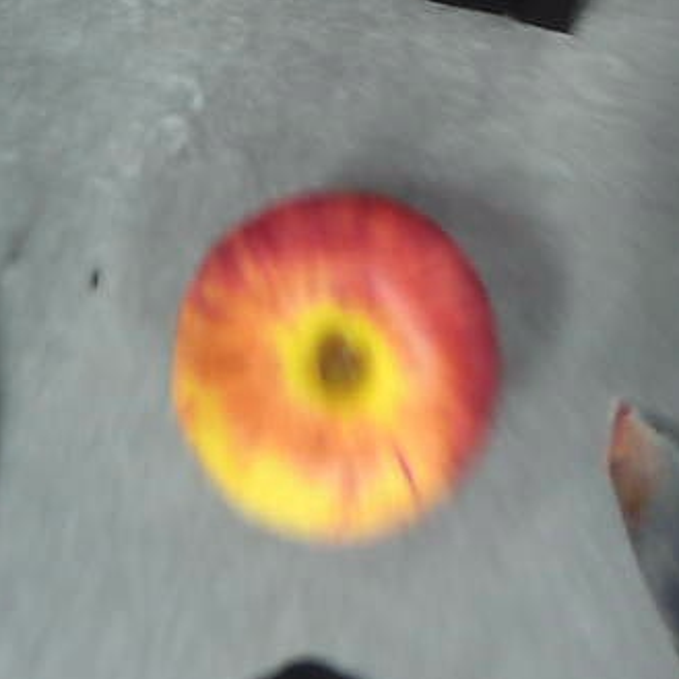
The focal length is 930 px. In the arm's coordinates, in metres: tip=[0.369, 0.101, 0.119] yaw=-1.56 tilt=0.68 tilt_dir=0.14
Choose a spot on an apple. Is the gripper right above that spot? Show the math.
Apple: pixel (337, 366)
Where the gripper would land: (313, 450)
Offset right in the image ≈ 0.004 m
Offset up in the image ≈ 0.016 m
Image right, in the arm's axes = (cos(yaw), sin(yaw)) = (cos(-1.56), sin(-1.56)) = (0.011, -1.000)
Image up, in the arm's axes = (-sin(yaw), cos(yaw)) = (1.000, 0.011)
Move = offset right × image right + offset up × image up = 0.004 × (0.011, -1.000) + 0.016 × (1.000, 0.011) = (0.016, -0.004) m
New position = tip + move = (0.369, 0.101) + (0.016, -0.004) = (0.385, 0.097) m
Length of the move = √(0.016² + (-0.004)²) = 0.016 m
Lined up (within 0.02 m)? 0.016 < 0.02, so yes
